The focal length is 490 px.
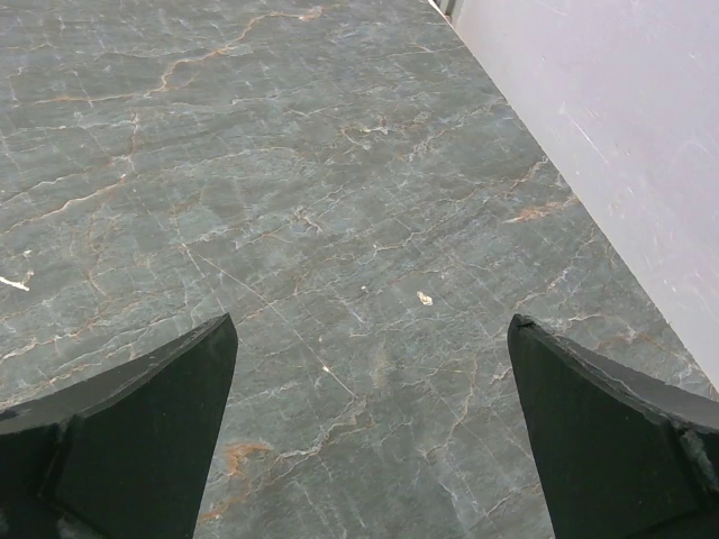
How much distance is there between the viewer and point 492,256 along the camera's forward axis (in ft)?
0.98

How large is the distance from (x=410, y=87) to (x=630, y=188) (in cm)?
19.0

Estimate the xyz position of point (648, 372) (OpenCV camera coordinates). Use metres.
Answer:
(0.163, 0.058, 0.266)

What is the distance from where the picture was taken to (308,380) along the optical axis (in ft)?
0.76

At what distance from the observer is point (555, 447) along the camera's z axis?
0.364 ft

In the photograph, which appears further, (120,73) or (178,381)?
(120,73)

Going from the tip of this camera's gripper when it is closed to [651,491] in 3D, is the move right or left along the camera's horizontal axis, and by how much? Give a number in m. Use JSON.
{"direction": "right", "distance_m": 0.041}

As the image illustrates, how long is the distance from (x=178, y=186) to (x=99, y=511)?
0.24m

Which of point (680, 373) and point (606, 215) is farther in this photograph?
point (606, 215)

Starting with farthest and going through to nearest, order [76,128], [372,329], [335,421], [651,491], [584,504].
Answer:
1. [76,128]
2. [372,329]
3. [335,421]
4. [584,504]
5. [651,491]

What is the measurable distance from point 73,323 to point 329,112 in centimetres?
22.4

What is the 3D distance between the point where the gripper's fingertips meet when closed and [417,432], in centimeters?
9.7

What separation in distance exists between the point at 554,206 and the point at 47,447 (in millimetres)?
334

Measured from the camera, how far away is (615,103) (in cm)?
35.4

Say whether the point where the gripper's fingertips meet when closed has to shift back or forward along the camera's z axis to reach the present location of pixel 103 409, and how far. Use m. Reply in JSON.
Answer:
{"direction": "back", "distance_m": 0.067}

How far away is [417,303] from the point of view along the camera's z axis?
26.9 centimetres

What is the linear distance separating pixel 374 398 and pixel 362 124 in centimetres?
21.3

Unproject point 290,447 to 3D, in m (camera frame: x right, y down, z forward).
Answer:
(-0.030, 0.077, 0.211)

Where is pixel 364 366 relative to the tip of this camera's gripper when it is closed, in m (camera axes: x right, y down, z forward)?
(-0.001, 0.031, 0.091)

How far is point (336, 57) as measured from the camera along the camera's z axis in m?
0.41

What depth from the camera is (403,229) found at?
0.30 metres

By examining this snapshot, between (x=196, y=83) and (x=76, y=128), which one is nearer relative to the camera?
(x=76, y=128)

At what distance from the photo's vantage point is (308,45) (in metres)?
0.42

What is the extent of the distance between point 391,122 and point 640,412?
322 mm

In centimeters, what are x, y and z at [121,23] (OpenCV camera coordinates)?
(-18.9, -19.6, 39.1)

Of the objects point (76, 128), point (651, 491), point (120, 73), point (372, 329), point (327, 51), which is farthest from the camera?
point (327, 51)

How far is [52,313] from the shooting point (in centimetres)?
23.2
